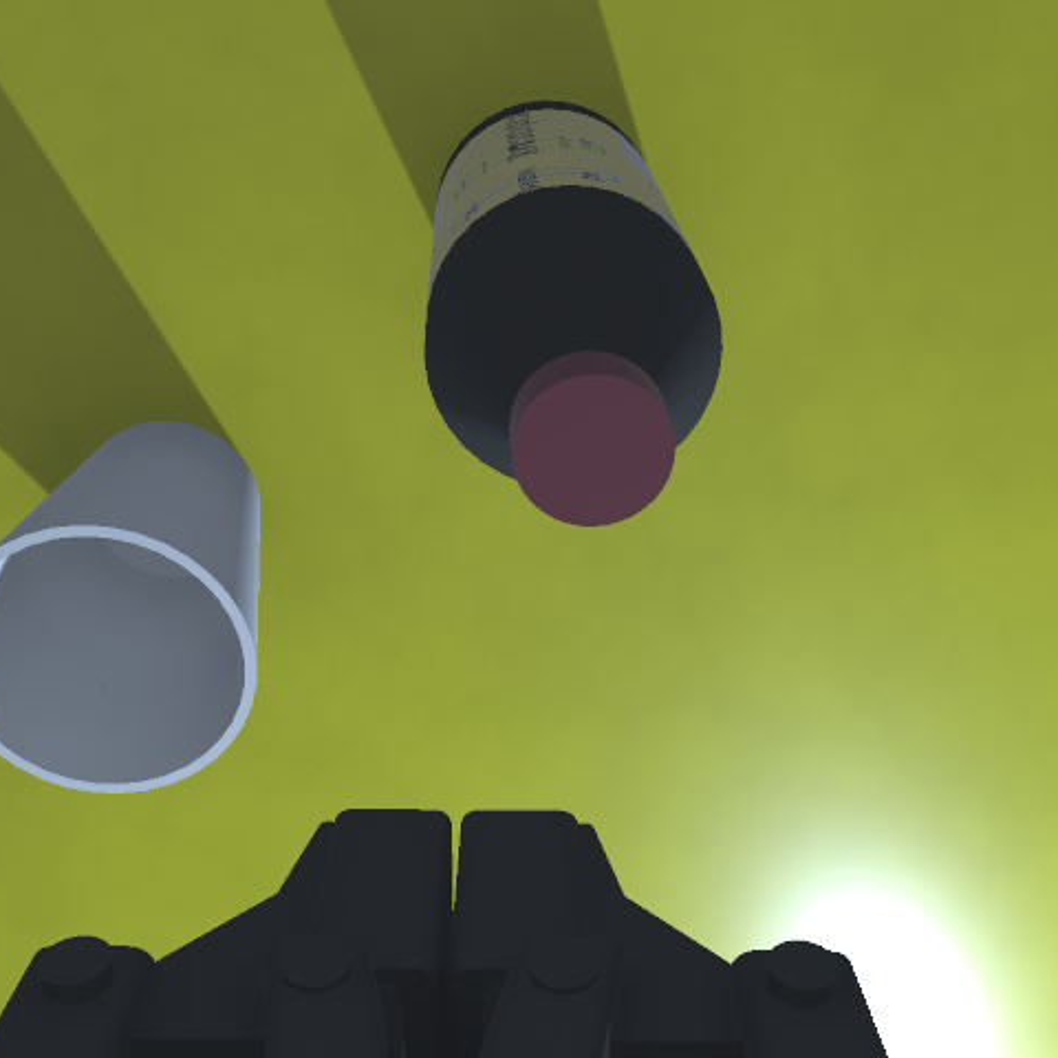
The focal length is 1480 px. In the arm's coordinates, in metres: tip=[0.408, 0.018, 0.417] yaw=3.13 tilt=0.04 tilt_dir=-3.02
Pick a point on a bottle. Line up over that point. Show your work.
Bottle: pixel (567, 314)
Going straight down, the gripper lands at: (466, 124)
Gap right in the image ≈ 0.020 m
Gap up in the image ≈ -0.008 m
Image right, in the arm's axes = (cos(yaw), sin(yaw)) = (cos(3.13), sin(3.13)) = (-1.000, 0.012)
Image up, in the arm's axes = (-sin(yaw), cos(yaw)) = (-0.012, -1.000)
Move = gap right · image right + gap up · image up = 0.020 · (-1.000, 0.012) + (-0.008) · (-0.012, -1.000) = (-0.020, 0.008) m
Target = tip + move = (0.408, 0.018) + (-0.020, 0.008) = (0.388, 0.026) m
Distance to move = √((-0.020)² + 0.008²) = 0.022 m
Lined up before the move (within 0.02 m)? 0.022 ≥ 0.02, so no
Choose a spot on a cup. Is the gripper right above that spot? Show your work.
Cup: pixel (117, 618)
Going straight down, the gripper lands at: (466, 124)
Gap right in the image ≈ -0.107 m
Gap up in the image ≈ -0.143 m
Image right, in the arm's axes = (cos(yaw), sin(yaw)) = (cos(3.13), sin(3.13)) = (-1.000, 0.012)
Image up, in the arm's axes = (-sin(yaw), cos(yaw)) = (-0.012, -1.000)
Move = gap right · image right + gap up · image up = -0.107 · (-1.000, 0.012) + (-0.143) · (-0.012, -1.000) = (0.109, 0.142) m
Target = tip + move = (0.408, 0.018) + (0.109, 0.142) = (0.517, 0.160) m
Distance to move = √(0.109² + 0.142²) = 0.179 m
Lined up (within 0.02 m)? 0.179 ≥ 0.02, so no
